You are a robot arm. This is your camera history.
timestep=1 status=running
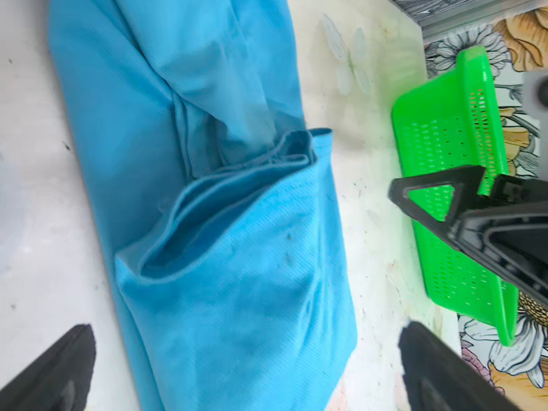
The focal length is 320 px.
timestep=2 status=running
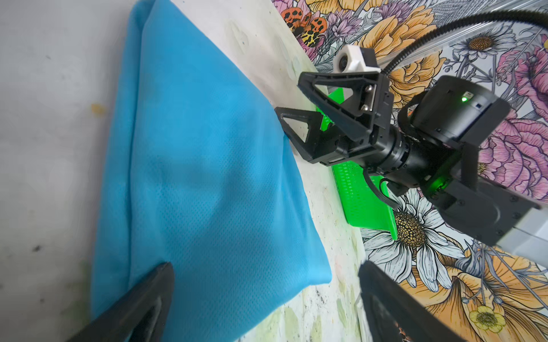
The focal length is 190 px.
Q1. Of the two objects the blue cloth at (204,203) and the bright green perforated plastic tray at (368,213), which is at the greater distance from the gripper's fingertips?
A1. bright green perforated plastic tray

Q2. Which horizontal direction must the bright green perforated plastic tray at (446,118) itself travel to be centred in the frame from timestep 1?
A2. left

